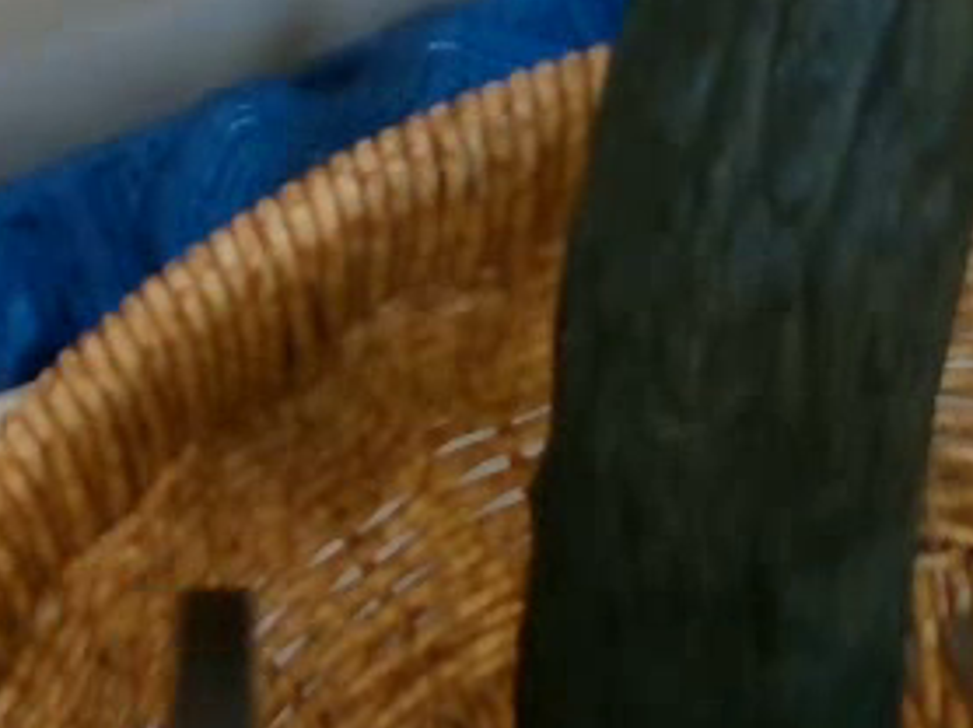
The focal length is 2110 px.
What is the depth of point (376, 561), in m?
0.252
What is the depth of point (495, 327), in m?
0.240
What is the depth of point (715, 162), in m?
0.186
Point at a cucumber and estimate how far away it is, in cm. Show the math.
Pixel: (827, 173)
Edge pixels: (581, 194), (967, 259)
Size in pixels = √((967 − 581)² + (259 − 194)²) = 391 px
Physical size ≈ 3.4 cm
Distance from the camera = focal length × physical size / size in pixels = 2110 × 3.4 / 391 = 18.3 cm
